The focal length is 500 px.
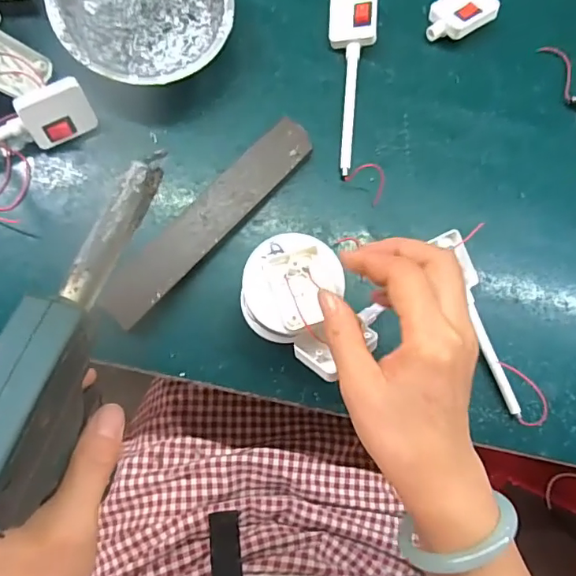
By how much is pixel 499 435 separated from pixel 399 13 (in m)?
0.36

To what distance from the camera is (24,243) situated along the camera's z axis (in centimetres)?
37.7

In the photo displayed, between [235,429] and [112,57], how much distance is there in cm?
33.9

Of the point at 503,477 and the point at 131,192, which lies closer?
the point at 131,192

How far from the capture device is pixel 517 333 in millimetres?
405

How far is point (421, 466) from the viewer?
0.816ft

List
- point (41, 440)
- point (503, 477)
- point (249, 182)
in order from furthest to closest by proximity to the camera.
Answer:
point (503, 477) > point (249, 182) > point (41, 440)

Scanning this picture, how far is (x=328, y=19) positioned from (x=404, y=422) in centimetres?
33.8

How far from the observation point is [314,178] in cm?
41.0

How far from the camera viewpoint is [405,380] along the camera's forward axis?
0.814 feet

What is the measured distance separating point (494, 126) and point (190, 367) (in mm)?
323

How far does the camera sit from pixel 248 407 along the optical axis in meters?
0.51

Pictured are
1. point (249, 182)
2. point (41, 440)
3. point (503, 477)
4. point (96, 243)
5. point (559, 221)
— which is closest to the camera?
point (41, 440)

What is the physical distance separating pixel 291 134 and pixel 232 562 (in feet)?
1.09

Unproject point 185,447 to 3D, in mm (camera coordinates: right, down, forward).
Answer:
(-99, 155, 477)

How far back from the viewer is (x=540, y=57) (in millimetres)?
455

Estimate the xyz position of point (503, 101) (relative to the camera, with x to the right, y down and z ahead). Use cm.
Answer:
(18.5, -15.8, 44.5)

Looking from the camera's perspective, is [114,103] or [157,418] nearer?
[114,103]

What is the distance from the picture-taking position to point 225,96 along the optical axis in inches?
16.35

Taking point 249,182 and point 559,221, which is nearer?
point 249,182

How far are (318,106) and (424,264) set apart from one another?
20.1 cm

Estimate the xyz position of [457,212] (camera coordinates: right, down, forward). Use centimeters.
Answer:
(13.8, -6.1, 41.6)

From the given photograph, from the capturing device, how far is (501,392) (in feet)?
1.29
